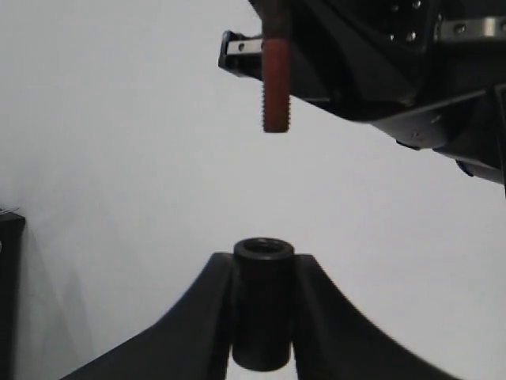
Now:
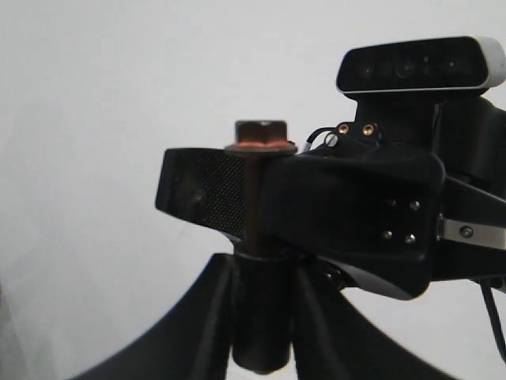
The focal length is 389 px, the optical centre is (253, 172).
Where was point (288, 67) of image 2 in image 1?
out of view
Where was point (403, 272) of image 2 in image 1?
moved
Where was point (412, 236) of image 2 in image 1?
moved
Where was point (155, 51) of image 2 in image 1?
out of view
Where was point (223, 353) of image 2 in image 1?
on the gripper
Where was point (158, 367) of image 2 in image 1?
on the gripper
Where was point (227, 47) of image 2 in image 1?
out of view
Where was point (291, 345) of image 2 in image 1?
on the gripper
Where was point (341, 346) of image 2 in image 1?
on the gripper
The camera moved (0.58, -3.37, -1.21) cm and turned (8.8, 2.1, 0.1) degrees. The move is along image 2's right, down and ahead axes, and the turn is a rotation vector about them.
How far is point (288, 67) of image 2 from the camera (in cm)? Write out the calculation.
Same point in image 1: out of view, so can't triangulate
Estimated depth ≈ 66.8 cm
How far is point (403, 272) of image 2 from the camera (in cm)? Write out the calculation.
Same point in image 1: it moved, so can't triangulate
Estimated depth ≈ 12.8 cm
